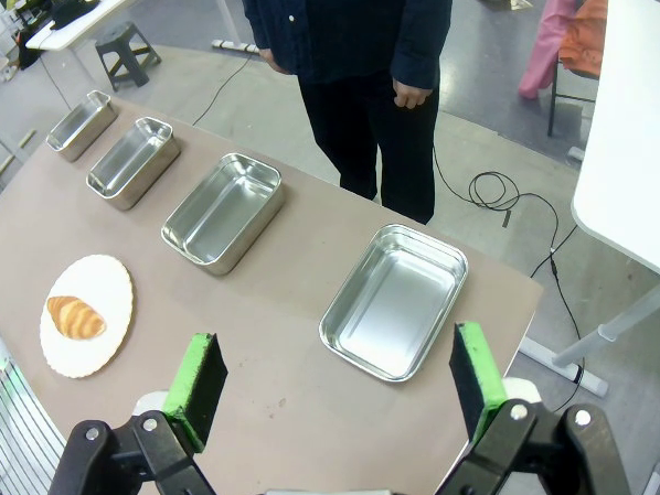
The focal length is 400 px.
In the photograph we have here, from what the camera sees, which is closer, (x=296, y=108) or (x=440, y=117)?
(x=440, y=117)

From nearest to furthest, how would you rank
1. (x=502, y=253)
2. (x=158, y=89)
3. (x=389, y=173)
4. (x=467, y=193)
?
(x=389, y=173)
(x=502, y=253)
(x=467, y=193)
(x=158, y=89)

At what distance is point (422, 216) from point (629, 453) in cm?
117.9

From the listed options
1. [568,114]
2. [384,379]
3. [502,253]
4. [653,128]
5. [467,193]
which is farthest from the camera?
[568,114]

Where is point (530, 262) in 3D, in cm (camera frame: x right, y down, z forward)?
(79.1, 5.9, 143.6)

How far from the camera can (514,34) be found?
214.0 centimetres

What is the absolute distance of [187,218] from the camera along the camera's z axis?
608 millimetres

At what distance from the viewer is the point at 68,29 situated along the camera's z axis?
4.549ft

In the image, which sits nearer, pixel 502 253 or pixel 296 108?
pixel 502 253

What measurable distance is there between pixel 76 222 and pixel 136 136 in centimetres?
21.6

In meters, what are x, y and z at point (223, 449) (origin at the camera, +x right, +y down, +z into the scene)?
(-0.137, 0.260, 0.455)

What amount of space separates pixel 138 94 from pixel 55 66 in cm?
168.5

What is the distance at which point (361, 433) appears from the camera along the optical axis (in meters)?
0.442

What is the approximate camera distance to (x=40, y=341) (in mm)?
580

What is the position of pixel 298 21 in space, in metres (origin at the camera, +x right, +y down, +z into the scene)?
(-0.059, -0.432, 0.674)

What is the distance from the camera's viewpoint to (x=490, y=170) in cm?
167.2

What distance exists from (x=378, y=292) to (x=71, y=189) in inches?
27.78

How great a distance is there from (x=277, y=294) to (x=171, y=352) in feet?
0.587

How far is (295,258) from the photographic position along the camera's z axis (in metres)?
0.572

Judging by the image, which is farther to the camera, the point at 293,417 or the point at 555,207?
the point at 555,207

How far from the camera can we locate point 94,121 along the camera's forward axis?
78.3cm

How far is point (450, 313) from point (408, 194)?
80.0 cm

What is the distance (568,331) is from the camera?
49.87 inches
